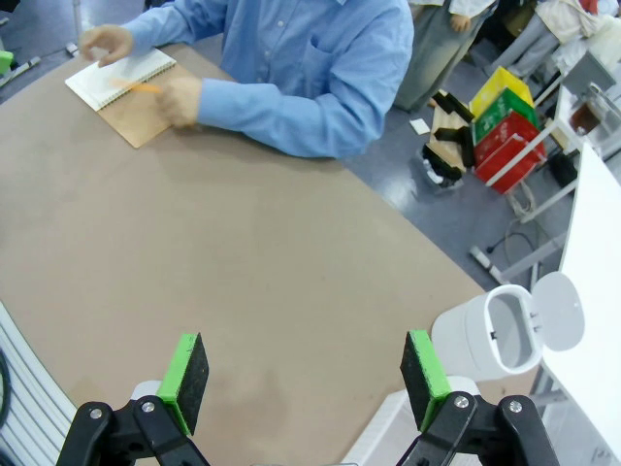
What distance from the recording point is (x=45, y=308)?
395 millimetres

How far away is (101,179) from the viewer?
1.640ft

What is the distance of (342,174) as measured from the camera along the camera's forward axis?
25.22 inches

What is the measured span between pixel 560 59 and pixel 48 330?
3724 mm

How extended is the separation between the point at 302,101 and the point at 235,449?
0.547m

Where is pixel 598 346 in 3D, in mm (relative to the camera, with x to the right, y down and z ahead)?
(770, 279, 685)

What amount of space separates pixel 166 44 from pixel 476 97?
2.569 meters

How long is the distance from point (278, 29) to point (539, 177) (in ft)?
9.131

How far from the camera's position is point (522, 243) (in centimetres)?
207.4

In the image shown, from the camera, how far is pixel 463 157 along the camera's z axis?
215.0 centimetres

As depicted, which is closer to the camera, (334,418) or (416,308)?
(334,418)

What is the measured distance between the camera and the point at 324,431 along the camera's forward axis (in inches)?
17.40

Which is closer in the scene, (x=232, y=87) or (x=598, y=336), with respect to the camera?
(x=232, y=87)

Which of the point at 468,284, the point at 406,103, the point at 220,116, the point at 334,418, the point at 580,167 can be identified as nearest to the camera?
the point at 334,418

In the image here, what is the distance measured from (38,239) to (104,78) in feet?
1.199

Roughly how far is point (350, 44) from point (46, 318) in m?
0.658

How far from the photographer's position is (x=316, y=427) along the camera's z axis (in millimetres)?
442

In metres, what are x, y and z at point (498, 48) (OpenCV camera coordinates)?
(2.312, -2.381, 3.442)

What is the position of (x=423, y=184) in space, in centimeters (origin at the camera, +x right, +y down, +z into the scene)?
(66.3, -33.2, 198.0)

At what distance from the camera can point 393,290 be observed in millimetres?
568

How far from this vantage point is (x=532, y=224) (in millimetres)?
2202

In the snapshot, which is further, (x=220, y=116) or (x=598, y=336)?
(x=598, y=336)

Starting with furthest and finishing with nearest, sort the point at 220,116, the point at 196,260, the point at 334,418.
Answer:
the point at 220,116, the point at 196,260, the point at 334,418
